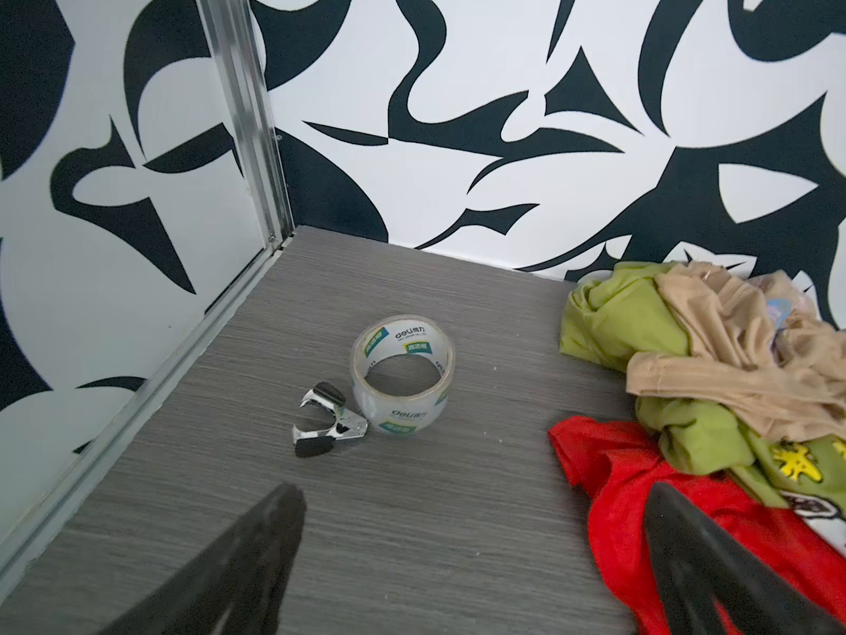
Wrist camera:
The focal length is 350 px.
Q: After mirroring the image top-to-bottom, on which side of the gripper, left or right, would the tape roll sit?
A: left
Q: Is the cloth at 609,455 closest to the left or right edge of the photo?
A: right
